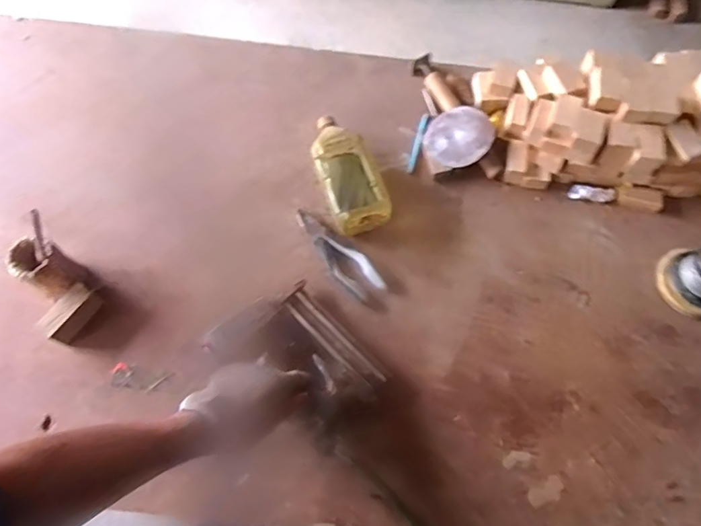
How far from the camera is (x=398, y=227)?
82.7 centimetres

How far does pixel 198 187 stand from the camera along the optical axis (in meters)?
0.883

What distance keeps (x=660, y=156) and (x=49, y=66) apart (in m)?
1.082

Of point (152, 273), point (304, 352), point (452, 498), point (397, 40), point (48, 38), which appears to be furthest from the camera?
point (397, 40)

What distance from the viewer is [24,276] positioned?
717 millimetres

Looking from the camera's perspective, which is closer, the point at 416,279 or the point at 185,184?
the point at 416,279

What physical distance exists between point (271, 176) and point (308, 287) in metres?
0.224

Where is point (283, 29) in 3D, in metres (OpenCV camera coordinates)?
(-0.269, -0.951, 2.067)

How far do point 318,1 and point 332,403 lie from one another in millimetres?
1800

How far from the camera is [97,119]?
0.940 metres

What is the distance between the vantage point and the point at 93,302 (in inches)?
31.75

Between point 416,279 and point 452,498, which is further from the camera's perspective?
point 416,279

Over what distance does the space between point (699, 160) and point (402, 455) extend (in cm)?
64.8

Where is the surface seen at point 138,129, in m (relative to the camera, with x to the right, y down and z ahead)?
(-0.380, -0.241, 0.940)

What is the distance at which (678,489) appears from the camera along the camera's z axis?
0.651m

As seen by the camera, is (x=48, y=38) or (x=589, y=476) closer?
(x=589, y=476)

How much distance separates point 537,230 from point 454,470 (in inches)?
15.88

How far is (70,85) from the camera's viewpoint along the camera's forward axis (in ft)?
3.173

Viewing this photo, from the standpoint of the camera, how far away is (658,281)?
763mm

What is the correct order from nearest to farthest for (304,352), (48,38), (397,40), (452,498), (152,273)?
(452,498) < (304,352) < (152,273) < (48,38) < (397,40)

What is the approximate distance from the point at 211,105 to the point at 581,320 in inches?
29.55

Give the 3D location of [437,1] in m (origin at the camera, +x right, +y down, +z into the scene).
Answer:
(0.340, -1.017, 1.928)

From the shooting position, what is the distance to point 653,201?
2.619 feet
